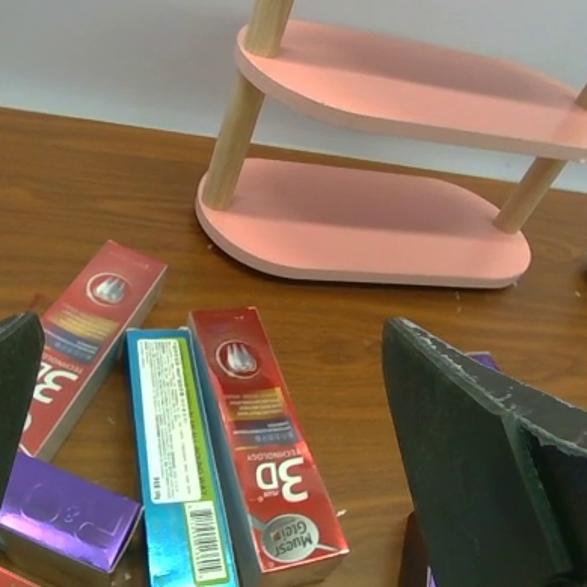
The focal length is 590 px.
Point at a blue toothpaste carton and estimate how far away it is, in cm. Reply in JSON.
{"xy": [187, 528], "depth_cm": 33.4}
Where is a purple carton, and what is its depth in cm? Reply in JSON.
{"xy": [67, 528], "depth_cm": 30.9}
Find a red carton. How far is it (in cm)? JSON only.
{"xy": [287, 536], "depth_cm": 34.5}
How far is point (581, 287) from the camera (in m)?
0.70
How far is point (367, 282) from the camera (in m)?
0.60
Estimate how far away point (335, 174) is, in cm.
69.6
